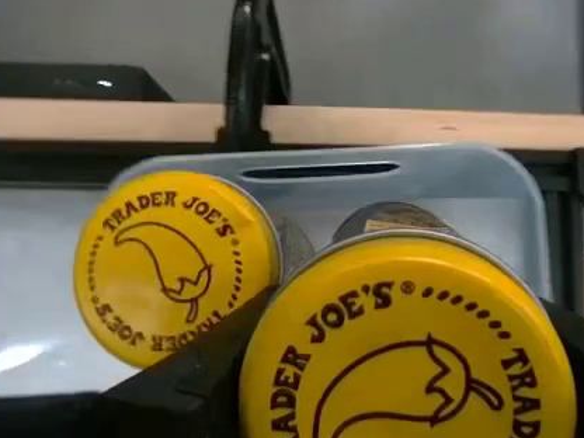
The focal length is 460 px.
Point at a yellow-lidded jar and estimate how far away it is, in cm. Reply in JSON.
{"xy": [407, 365], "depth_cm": 6.7}
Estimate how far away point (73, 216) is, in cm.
21.5
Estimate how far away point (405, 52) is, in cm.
111.2
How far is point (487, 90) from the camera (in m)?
1.116
